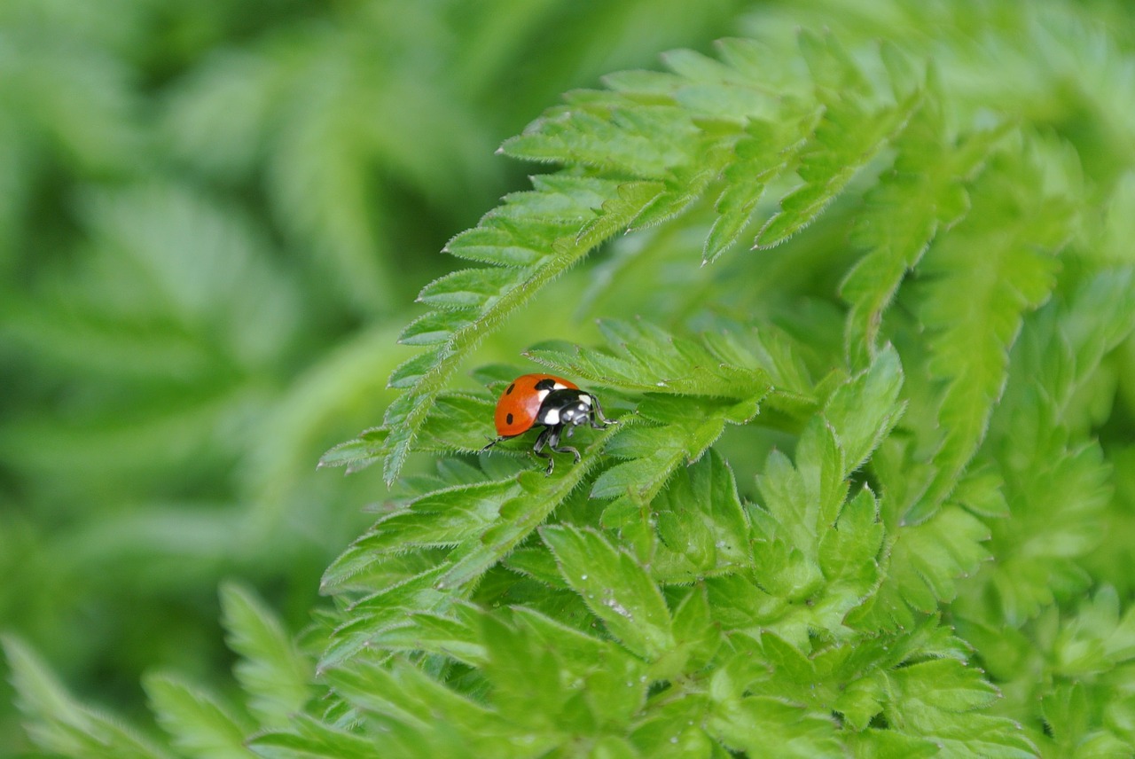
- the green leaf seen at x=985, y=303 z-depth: 0.102 m
